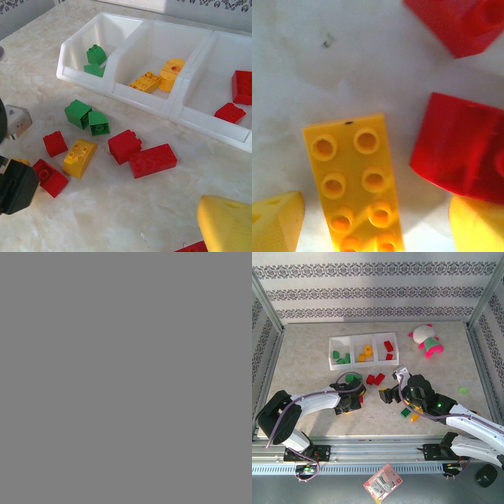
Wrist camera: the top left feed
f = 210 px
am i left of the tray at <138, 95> Yes
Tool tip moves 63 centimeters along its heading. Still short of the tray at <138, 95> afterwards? No
